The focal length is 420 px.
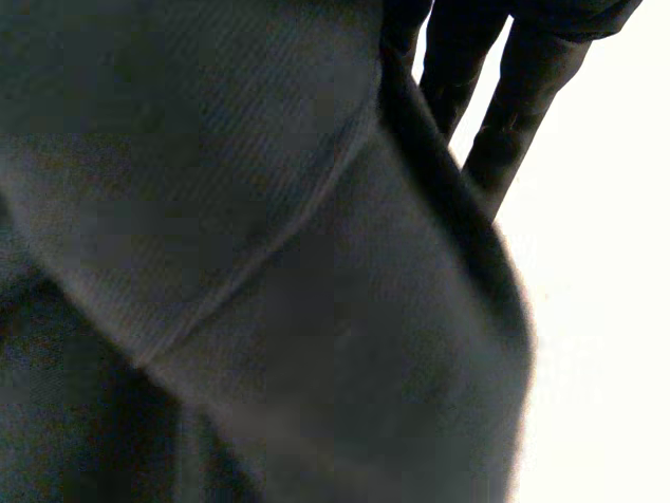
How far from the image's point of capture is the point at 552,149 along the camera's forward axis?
57.6cm

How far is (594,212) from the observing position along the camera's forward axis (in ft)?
1.81

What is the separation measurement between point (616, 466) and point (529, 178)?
0.36 m

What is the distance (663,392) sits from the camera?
49.0cm

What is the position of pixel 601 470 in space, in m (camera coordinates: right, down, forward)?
(0.296, 0.244, 0.463)

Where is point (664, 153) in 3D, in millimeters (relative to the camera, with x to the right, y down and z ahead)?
(462, -137, 583)

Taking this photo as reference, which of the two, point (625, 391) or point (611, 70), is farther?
point (611, 70)

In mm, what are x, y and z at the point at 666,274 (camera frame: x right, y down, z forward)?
(423, 29, 531)

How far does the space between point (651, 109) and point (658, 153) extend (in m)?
0.07

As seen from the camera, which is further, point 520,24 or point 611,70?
point 611,70

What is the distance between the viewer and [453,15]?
0.11m

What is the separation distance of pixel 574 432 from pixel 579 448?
17 millimetres

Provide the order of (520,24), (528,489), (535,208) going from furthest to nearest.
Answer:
(535,208)
(528,489)
(520,24)

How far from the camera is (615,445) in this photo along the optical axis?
0.47 m

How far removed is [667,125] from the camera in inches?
23.51

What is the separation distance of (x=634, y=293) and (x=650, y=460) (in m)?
0.19

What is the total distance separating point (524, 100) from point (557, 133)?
554 mm

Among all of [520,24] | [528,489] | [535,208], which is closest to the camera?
[520,24]

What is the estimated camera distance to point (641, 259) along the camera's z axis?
1.758ft

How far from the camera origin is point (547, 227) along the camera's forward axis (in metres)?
0.54

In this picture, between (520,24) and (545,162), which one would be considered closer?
(520,24)

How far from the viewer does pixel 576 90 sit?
60.7cm

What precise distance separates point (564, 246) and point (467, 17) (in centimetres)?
50.4
